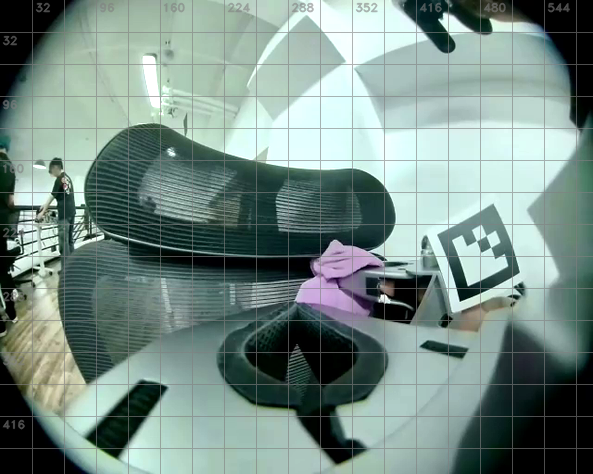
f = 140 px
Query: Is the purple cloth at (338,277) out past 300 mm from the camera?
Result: no
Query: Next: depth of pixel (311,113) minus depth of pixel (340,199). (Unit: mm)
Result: ~158 mm
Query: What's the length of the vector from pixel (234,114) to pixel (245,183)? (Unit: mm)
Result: ~2783 mm
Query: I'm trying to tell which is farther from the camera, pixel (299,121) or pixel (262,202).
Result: pixel (299,121)
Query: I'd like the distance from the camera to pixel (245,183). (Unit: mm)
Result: ~142 mm
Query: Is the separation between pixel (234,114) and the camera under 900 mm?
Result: no
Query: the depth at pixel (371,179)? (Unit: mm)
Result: ~196 mm
